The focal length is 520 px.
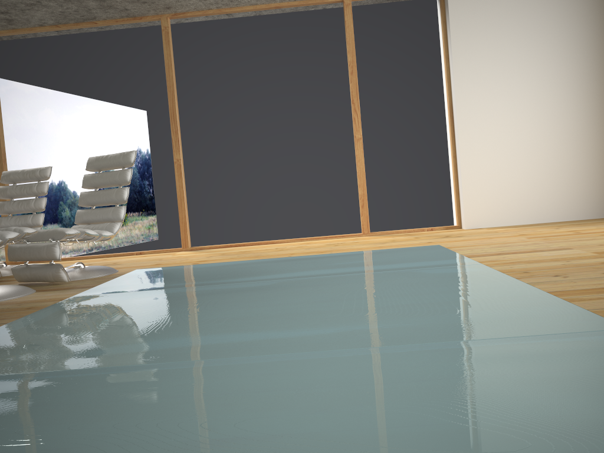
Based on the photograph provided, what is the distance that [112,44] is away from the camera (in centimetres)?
542

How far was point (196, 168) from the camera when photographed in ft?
17.8

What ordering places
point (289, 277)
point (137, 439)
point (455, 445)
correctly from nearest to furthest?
point (455, 445)
point (137, 439)
point (289, 277)

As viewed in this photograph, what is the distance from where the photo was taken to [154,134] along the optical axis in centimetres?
544

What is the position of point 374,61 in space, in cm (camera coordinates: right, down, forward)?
(74, -152, 534)

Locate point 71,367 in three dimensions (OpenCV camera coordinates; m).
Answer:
(-0.74, 0.50, 1.68)

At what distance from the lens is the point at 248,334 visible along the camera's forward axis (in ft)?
6.23

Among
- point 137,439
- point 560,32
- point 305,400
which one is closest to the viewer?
point 137,439

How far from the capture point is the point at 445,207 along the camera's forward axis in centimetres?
536

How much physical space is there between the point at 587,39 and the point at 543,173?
1366 millimetres

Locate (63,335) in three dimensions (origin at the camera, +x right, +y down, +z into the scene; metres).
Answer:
(-0.97, 0.51, 2.12)

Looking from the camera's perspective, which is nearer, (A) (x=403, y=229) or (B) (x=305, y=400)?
(B) (x=305, y=400)

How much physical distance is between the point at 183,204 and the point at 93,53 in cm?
182

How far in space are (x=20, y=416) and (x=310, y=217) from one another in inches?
166

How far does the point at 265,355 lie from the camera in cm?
163

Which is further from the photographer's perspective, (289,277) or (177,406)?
(289,277)

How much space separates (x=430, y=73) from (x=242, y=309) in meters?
3.85

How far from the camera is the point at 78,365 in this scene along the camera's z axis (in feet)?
5.52

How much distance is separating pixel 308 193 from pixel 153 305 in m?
2.99

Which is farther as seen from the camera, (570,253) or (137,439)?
(570,253)

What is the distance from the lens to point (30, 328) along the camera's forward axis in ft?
7.56

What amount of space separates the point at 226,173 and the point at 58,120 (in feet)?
6.09

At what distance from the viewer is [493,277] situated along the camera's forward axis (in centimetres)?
258
